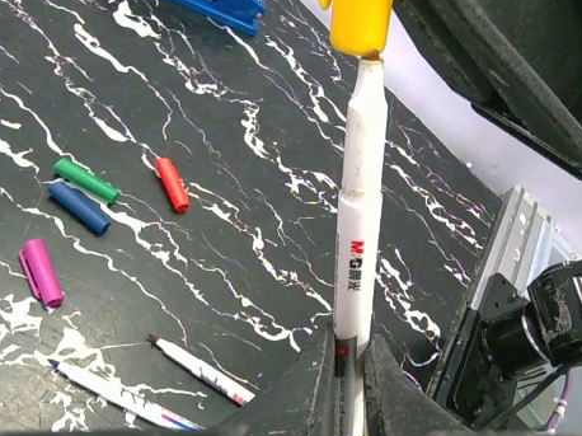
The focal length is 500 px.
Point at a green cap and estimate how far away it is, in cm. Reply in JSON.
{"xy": [66, 168], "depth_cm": 33.4}
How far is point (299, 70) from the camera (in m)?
0.545
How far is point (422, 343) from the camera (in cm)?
47.2
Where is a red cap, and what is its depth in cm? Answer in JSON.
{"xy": [168, 174], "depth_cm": 37.8}
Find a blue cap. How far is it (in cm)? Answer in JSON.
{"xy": [66, 196], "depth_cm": 32.7}
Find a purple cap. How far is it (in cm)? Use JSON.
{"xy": [36, 261], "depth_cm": 29.8}
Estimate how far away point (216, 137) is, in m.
0.435
